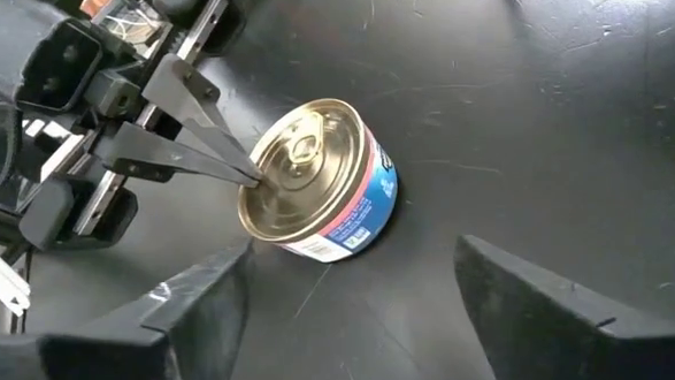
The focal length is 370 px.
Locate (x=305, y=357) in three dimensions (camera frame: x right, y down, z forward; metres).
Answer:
(-0.017, 0.089, 0.198)

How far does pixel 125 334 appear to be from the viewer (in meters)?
0.056

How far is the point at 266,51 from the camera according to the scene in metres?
0.385

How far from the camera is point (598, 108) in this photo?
180 millimetres

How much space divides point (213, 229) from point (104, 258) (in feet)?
0.508

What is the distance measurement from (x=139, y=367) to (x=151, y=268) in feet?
0.962

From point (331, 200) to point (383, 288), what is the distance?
5.4 cm

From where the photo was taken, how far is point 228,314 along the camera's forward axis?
0.271 ft

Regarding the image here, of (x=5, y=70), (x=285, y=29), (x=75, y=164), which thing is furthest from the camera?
(x=75, y=164)

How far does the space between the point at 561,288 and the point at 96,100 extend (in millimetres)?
220

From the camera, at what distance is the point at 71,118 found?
19.3 centimetres

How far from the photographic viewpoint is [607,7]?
0.203 meters

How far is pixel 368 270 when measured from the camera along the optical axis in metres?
0.203

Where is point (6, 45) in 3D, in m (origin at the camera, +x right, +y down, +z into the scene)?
(-0.143, -0.062, 0.157)

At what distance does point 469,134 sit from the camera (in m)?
0.211

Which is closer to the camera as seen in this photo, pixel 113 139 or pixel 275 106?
pixel 113 139

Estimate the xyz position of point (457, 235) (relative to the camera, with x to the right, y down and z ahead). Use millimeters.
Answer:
(59, 22, 187)

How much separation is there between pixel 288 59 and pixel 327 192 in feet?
0.697

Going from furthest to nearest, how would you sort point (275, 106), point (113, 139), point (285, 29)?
point (285, 29)
point (275, 106)
point (113, 139)

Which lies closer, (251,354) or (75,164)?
(251,354)

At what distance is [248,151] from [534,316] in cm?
27.3

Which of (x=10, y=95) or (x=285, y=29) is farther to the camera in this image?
(x=285, y=29)

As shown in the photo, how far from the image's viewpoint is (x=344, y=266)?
213mm
